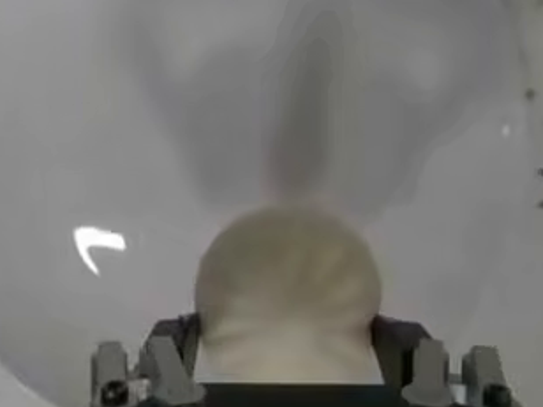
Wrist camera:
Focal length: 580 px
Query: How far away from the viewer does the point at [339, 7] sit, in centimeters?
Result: Depth: 28.5 cm.
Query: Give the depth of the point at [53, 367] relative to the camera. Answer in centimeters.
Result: I'd estimate 29.8 cm.
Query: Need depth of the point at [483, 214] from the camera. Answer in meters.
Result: The point at [483, 214] sits about 0.309 m away.
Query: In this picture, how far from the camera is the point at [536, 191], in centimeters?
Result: Its depth is about 31.2 cm.
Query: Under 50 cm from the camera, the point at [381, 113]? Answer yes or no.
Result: Yes
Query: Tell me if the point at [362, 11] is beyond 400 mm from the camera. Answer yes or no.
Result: No
